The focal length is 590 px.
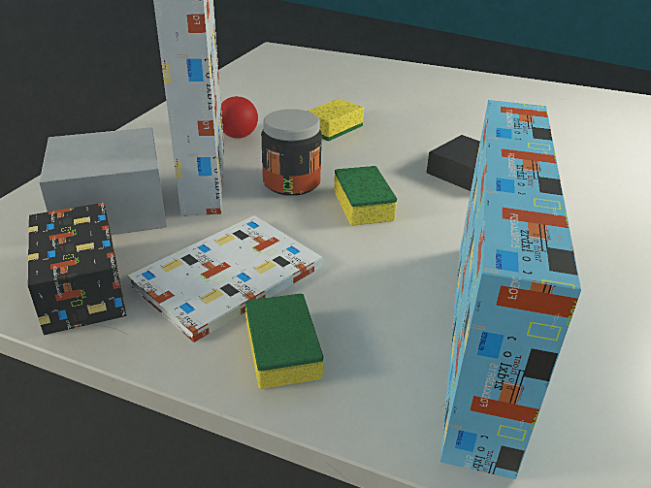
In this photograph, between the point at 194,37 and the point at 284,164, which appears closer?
the point at 194,37

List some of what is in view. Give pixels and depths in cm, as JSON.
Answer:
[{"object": "box", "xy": [192, 85], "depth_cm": 65.6}, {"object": "sponge", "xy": [283, 341], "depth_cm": 53.2}, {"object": "book", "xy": [223, 276], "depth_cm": 63.3}]

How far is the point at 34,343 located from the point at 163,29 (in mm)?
346

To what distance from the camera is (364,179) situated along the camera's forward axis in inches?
30.41

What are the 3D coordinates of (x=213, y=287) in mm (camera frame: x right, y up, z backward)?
(-117, -46, -616)

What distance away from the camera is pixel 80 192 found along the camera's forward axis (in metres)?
0.67

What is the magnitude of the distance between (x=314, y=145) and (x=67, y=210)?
313mm

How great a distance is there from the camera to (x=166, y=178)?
0.83 m

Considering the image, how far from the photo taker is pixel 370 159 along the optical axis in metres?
0.90

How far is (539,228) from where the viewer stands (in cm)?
40.2

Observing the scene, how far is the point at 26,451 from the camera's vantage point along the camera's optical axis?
117.4 cm

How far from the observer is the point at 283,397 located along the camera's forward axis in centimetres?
51.7

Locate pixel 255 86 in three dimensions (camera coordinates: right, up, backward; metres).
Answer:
(-0.138, 0.310, -1.144)

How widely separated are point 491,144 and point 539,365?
20.6 centimetres

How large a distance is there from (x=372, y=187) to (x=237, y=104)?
28.6cm

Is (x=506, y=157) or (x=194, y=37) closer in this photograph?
(x=506, y=157)

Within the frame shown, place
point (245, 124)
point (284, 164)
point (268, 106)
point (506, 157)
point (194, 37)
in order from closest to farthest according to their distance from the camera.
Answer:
point (506, 157), point (194, 37), point (284, 164), point (245, 124), point (268, 106)

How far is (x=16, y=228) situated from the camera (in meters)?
0.72
